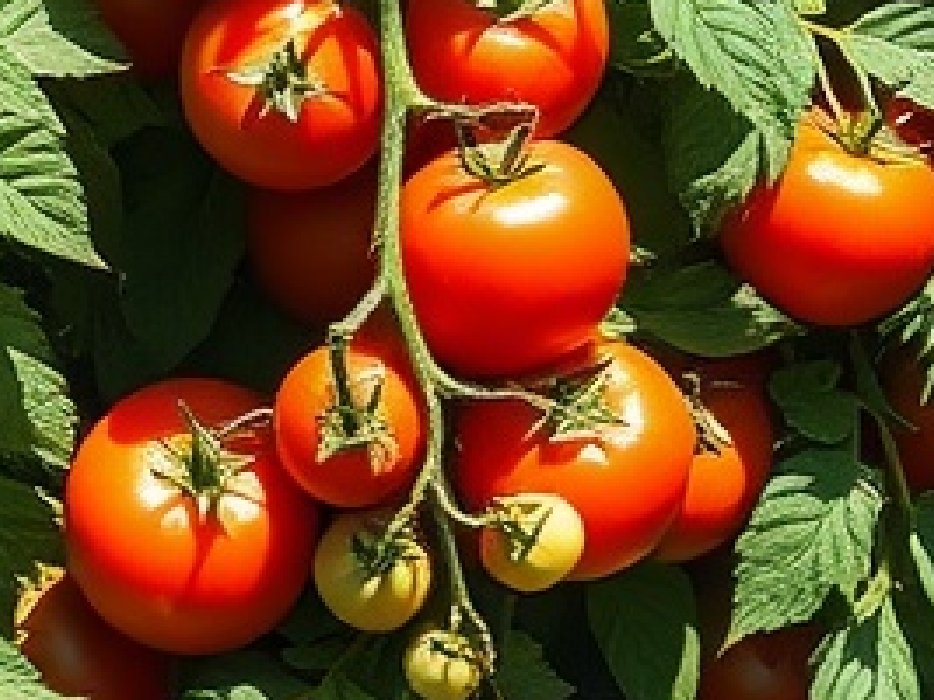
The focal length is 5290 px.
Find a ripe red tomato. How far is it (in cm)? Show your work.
Location: (187, 519)
Edge pixels: (159, 383), (218, 656)
Apparent span = √((218 - 159)² + (656 - 383)²) = 279 px
Physical span ≈ 6.9 cm
Depth = focal length · physical span / apparent span = 5290 · 6.9 / 279 = 130.8 cm
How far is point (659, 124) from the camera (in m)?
1.391
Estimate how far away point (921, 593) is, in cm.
139.2
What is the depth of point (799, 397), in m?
1.393
